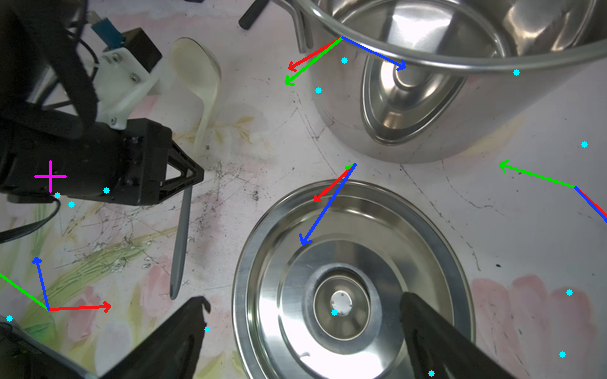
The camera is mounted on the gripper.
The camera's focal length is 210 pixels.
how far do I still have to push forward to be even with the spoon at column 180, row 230 158 millimetres.
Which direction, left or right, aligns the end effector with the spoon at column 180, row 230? Left.
